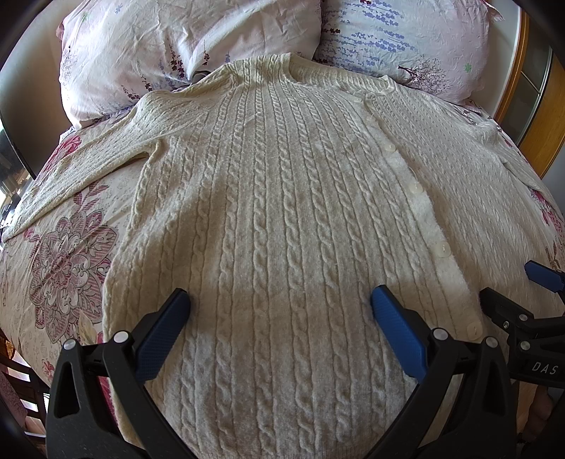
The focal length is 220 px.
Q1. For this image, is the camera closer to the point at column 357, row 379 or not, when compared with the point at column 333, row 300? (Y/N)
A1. Y.

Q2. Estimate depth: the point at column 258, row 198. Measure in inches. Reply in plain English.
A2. Its depth is about 5.5 in.

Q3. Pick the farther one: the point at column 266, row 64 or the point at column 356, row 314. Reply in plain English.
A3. The point at column 266, row 64 is the more distant one.

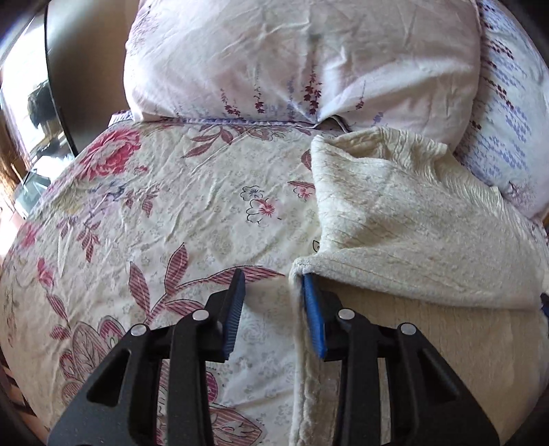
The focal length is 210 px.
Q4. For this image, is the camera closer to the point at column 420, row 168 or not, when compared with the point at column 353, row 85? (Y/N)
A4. N.

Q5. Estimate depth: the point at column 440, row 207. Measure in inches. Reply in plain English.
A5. Its depth is about 5.8 in.

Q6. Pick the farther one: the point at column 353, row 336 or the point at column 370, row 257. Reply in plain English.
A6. The point at column 370, row 257 is the more distant one.

